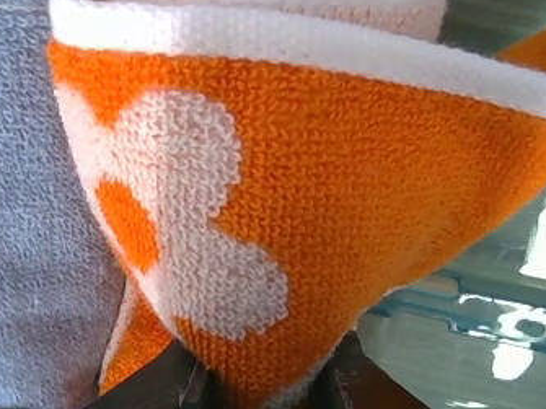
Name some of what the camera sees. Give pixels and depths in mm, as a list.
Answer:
- rolled orange-and-white towel [292,158]: 83 mm

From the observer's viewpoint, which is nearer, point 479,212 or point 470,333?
point 479,212

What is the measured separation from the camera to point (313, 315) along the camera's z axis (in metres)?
0.095

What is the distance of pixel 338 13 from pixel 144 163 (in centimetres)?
3.3

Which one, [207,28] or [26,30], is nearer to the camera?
[207,28]

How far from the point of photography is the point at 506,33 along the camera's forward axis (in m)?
0.140

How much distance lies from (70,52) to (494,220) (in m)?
0.066

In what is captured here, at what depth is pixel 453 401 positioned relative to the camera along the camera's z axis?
183mm

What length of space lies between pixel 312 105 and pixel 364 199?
15 millimetres

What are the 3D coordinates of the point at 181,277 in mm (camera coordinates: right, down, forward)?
(-13, 11, 94)

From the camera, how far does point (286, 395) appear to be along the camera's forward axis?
0.103 m

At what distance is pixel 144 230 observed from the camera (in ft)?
0.304

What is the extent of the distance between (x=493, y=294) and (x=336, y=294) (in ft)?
0.285

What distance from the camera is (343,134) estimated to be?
0.083m

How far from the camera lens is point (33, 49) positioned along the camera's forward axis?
11.1 cm

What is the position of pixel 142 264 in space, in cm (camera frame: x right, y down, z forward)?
(-2.0, 0.9, 9.7)

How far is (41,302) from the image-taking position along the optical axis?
0.135 m

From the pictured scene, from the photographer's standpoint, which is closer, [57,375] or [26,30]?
[26,30]
